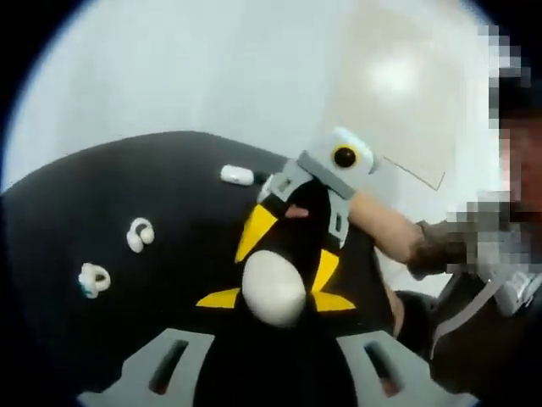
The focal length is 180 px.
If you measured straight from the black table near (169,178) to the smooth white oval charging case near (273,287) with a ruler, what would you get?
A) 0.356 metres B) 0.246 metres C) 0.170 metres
B

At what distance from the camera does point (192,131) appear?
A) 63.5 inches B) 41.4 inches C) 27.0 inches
C

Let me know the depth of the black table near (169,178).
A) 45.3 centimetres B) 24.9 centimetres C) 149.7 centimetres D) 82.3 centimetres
B

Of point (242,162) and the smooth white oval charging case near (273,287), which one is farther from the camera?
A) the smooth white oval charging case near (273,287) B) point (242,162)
B

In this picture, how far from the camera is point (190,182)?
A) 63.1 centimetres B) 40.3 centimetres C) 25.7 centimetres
C

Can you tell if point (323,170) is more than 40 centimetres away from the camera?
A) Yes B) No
B

